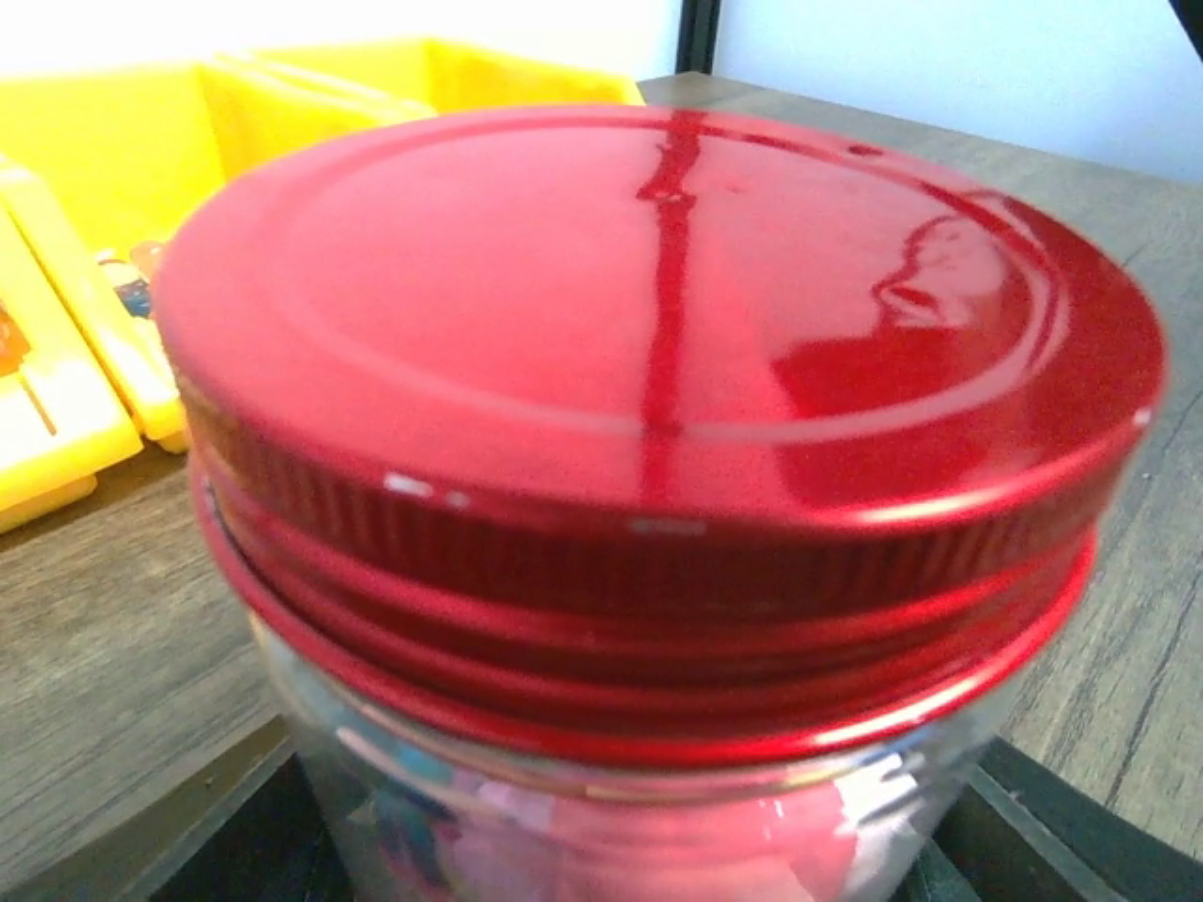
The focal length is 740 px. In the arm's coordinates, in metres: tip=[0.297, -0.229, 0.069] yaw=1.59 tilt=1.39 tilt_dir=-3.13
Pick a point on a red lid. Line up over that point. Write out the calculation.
Red lid: pixel (636, 436)
Going straight down, the gripper lands at: (613, 725)
Offset right in the picture ≈ -0.002 m
Offset up in the picture ≈ -0.018 m, after correcting for the viewing angle (in raw pixels, the point is above the landing spot)
Picture right, in the arm's axes = (cos(yaw), sin(yaw)) = (cos(1.59), sin(1.59)) = (-0.019, 1.000)
Picture up, in the arm's axes = (-sin(yaw), cos(yaw)) = (-1.000, -0.019)
Move = offset right * picture right + offset up * picture up = -0.002 * (-0.019, 1.000) + (-0.018) * (-1.000, -0.019) = (0.018, -0.002) m
Target = tip + move = (0.297, -0.229) + (0.018, -0.002) = (0.315, -0.231) m
Length of the move = sqrt(0.018^2 + (-0.002)^2) = 0.018 m
Lined up before the move (within 0.02 m)? 0.018 < 0.02, so yes
